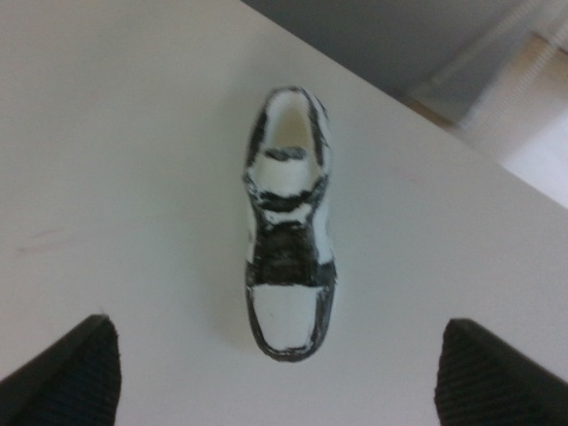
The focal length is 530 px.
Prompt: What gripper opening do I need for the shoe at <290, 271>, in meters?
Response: Approximately 0.04 meters.

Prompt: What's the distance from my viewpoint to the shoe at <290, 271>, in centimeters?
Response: It's about 30 centimeters away.

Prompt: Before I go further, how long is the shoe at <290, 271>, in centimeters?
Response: Around 16 centimeters, longest side.

